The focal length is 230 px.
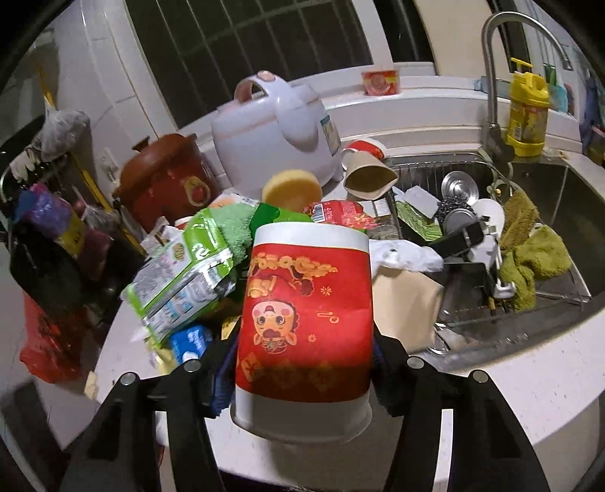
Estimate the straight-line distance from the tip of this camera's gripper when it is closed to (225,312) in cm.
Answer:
12.3

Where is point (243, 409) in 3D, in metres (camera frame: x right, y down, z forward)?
(-0.024, 0.057, 0.074)

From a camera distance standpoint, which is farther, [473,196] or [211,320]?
[473,196]

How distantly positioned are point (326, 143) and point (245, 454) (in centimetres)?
40.9

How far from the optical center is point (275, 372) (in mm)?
76

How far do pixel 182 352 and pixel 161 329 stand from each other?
31mm

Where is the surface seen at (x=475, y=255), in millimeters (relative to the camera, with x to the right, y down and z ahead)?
(194, -8, 211)

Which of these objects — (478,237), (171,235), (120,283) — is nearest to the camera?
(478,237)

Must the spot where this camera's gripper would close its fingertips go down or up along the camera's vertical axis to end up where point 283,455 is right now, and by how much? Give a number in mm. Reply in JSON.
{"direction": "down", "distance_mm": 126}

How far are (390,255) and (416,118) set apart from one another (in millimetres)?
431

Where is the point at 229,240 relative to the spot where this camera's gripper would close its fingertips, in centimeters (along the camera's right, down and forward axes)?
(-6.7, -5.6, 6.5)

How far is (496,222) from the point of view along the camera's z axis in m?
0.285

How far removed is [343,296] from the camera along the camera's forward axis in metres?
0.086

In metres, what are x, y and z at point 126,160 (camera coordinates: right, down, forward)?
(-0.548, -0.313, 0.504)

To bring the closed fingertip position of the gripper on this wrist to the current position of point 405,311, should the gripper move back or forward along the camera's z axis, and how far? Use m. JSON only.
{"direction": "forward", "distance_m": 0.038}

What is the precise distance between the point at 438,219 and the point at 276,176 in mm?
270

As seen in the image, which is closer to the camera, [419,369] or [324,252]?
[419,369]

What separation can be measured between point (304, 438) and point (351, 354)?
3.7 centimetres

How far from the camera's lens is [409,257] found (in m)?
0.177

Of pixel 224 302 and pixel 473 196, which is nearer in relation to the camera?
pixel 224 302

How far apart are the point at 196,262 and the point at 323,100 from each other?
510 millimetres

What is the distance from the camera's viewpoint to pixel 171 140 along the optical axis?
0.364 metres

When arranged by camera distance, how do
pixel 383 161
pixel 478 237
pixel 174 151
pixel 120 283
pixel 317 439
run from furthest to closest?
pixel 120 283
pixel 383 161
pixel 174 151
pixel 478 237
pixel 317 439

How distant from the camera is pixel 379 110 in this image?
411 mm

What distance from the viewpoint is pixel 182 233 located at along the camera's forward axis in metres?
0.188

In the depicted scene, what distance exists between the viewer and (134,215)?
389mm

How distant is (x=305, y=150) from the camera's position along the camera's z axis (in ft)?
1.009
